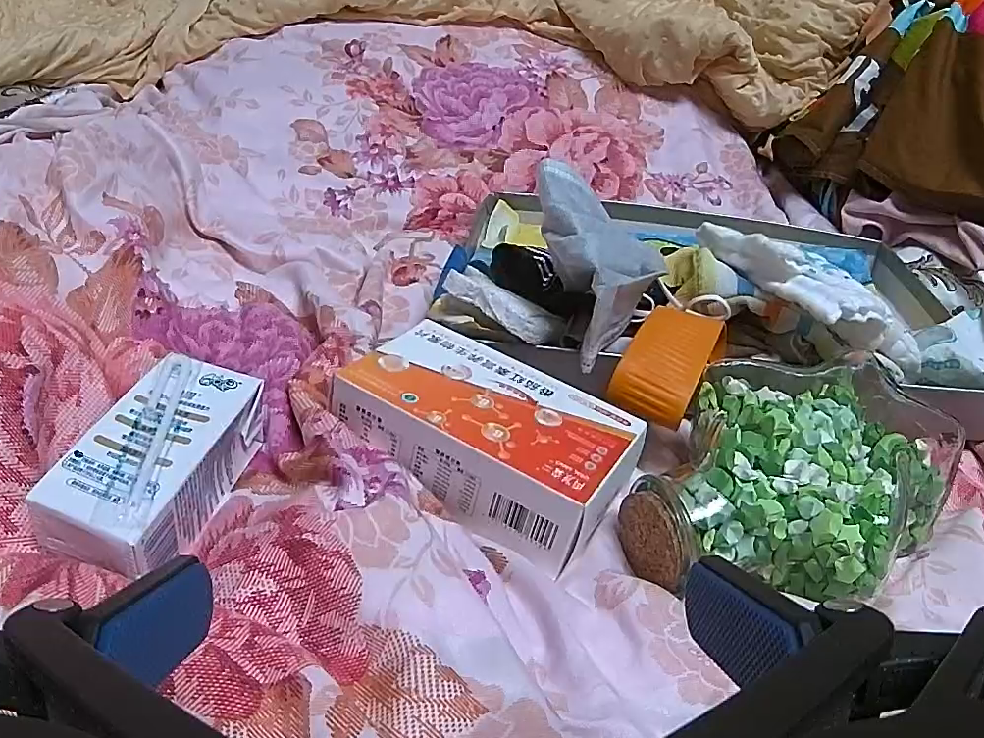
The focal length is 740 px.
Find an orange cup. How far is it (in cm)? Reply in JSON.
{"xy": [667, 363], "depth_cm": 35.4}
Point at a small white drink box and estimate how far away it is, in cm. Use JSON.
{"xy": [147, 466], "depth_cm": 26.7}
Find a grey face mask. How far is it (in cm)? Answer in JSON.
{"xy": [589, 245], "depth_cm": 34.7}
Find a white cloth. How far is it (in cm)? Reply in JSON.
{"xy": [804, 285], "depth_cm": 36.1}
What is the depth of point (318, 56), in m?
0.678
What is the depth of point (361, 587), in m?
0.243
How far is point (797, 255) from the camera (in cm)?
36.7
